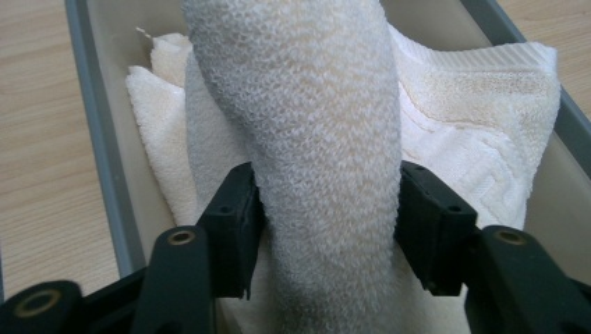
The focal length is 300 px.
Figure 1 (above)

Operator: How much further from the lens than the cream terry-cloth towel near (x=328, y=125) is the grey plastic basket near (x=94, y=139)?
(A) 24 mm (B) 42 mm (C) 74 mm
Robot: B
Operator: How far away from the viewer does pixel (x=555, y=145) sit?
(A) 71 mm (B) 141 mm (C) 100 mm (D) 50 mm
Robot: B
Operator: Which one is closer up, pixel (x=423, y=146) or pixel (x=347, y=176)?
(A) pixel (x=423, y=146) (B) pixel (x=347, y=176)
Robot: B
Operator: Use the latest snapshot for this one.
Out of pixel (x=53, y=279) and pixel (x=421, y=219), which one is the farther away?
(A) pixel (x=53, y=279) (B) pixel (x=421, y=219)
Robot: A
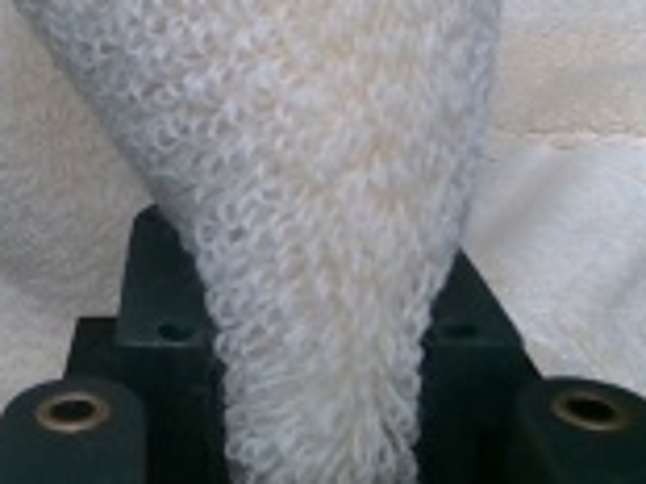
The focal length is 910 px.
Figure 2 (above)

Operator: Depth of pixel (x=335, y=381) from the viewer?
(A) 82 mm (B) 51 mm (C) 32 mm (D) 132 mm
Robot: A
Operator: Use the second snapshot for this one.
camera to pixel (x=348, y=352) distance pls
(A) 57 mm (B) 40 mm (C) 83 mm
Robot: C
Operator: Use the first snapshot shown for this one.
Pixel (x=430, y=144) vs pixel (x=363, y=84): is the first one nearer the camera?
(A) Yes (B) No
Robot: B
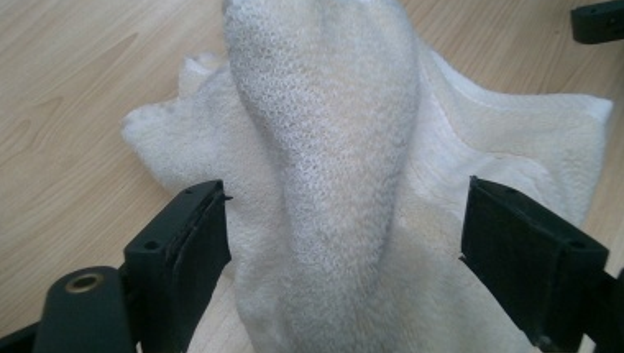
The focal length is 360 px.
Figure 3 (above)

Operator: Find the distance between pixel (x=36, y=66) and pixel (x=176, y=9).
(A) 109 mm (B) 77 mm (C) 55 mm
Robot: A
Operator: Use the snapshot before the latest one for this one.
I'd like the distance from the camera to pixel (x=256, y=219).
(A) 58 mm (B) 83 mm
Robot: B
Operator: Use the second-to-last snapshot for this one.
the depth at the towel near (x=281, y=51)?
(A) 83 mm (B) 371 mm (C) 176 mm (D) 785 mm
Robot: A
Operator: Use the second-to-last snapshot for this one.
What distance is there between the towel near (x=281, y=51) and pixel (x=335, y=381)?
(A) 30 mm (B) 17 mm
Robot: A
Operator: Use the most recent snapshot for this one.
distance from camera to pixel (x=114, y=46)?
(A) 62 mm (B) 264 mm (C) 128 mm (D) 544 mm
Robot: B
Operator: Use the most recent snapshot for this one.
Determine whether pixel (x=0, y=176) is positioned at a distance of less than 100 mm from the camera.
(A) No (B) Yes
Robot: A
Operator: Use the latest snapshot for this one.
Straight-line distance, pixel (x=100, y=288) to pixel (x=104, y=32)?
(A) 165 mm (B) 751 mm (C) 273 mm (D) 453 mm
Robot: C
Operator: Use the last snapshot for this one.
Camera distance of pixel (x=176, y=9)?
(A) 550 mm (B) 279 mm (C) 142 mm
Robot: B
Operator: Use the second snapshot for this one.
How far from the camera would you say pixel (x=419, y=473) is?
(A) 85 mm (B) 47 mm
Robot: A
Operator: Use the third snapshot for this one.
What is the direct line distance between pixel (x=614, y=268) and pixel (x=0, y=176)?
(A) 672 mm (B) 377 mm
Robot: B
